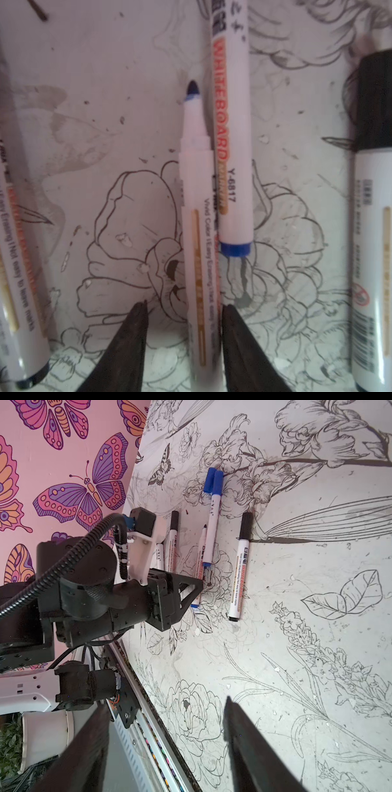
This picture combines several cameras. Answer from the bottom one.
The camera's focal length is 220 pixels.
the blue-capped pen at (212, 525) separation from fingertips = 294 mm.
